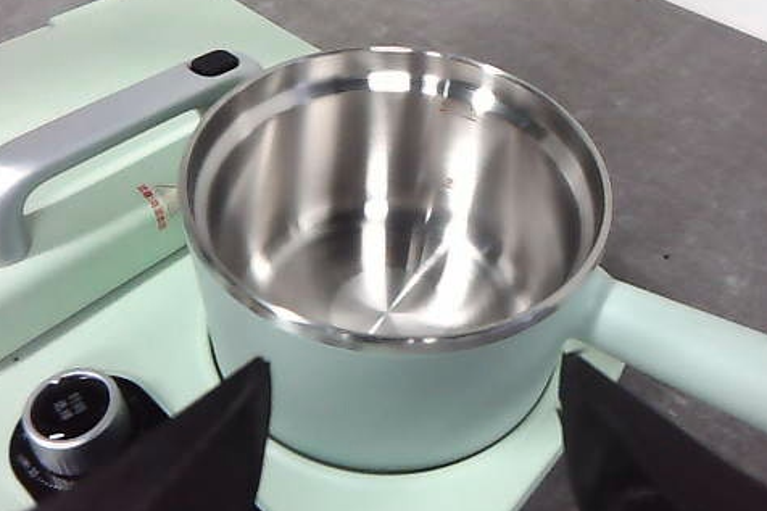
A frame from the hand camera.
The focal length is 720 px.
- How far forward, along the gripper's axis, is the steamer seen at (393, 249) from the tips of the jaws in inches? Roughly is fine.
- About 8 inches
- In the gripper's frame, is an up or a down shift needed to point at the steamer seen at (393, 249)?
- Down
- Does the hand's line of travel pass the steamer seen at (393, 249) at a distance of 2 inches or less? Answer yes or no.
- No
